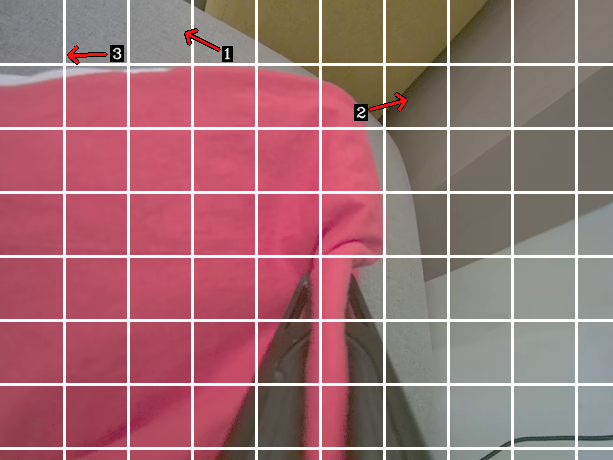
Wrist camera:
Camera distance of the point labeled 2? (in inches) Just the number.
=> 20.5
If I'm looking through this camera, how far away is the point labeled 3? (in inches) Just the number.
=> 8.7
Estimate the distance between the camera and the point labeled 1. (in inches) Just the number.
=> 12.0
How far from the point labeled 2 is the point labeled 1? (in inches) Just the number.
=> 13.7
